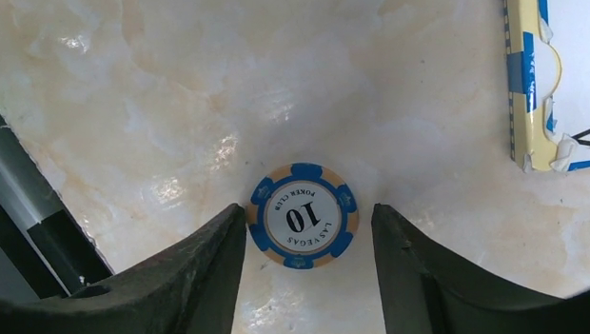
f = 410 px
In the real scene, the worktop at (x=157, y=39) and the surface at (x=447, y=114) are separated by 10.4 cm, point to point.
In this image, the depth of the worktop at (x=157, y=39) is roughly 14.3 cm.
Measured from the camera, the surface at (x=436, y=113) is 14.2 cm away.
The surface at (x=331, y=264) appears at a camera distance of 15.6 cm.
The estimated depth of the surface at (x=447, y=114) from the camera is 14.2 cm.
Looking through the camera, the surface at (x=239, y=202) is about 15.3 cm away.
